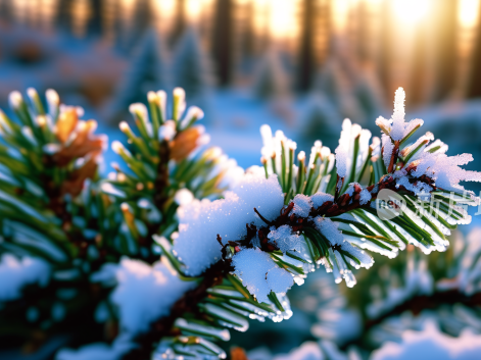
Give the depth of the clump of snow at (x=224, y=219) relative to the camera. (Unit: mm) 212
